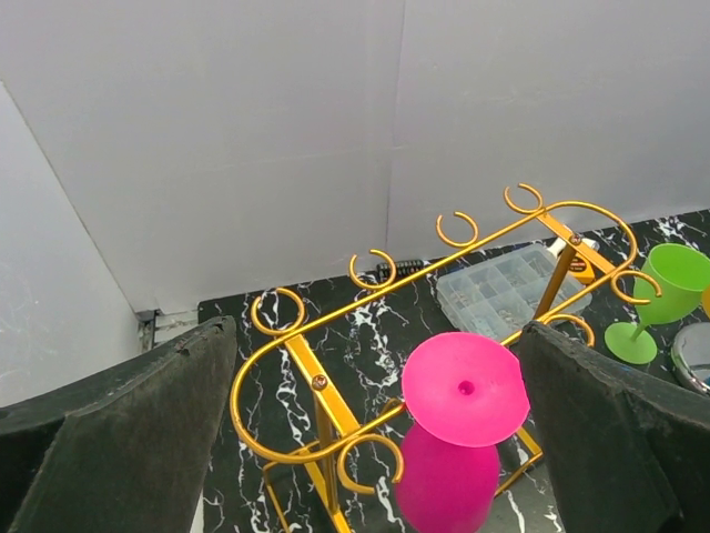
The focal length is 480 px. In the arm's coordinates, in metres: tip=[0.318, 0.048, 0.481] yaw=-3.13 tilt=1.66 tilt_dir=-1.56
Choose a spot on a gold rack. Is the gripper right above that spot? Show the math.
Gold rack: at (344, 433)
Spot straight below the gripper: below the image
Error right in the image ≈ -0.015 m
Error up in the image ≈ 0.032 m
Image right, in the arm's axes = (cos(yaw), sin(yaw)) = (cos(-3.13), sin(-3.13)) = (-1.000, -0.012)
Image up, in the arm's axes = (-sin(yaw), cos(yaw)) = (0.012, -1.000)
Move = error right * image right + error up * image up = -0.015 * (-1.000, -0.012) + 0.032 * (0.012, -1.000) = (0.015, -0.032) m
New position = tip + move = (0.318, 0.048) + (0.015, -0.032) = (0.333, 0.016) m
Distance to move = sqrt(0.015^2 + (-0.032)^2) = 0.035 m
Lined up (within 0.02 m)? 0.035 >= 0.02, so no
